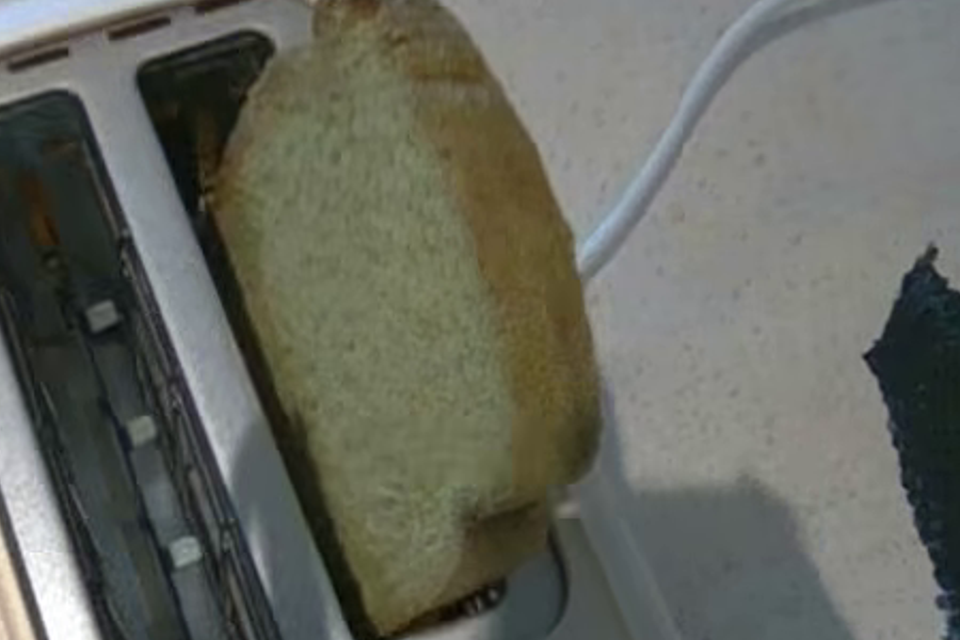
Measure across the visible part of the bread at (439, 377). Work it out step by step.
True size ≈ 9.5 cm
Edges: (310, 30), (512, 572)
Size in the image = √((512 - 310)² + (572 - 30)²) = 578 px
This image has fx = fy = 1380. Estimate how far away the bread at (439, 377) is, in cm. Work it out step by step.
Distance from the camera = focal length × true size / size in the image = 1380 × 9.5 / 578 = 22.7 cm
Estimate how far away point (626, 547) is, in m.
0.25
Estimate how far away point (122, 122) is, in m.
0.28
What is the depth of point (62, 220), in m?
0.28
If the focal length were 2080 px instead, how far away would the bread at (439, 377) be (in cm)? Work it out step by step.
Distance from the camera = focal length × true size / size in the image = 2080 × 9.5 / 578 = 34.2 cm
